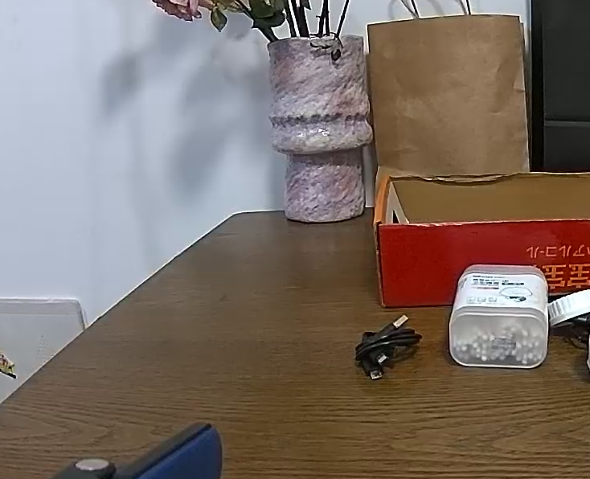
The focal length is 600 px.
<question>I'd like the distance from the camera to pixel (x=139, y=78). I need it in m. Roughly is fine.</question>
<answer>~0.95 metres</answer>
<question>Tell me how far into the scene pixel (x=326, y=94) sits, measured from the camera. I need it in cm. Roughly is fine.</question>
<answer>~75 centimetres</answer>
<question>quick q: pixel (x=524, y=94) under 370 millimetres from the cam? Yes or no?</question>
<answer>No</answer>
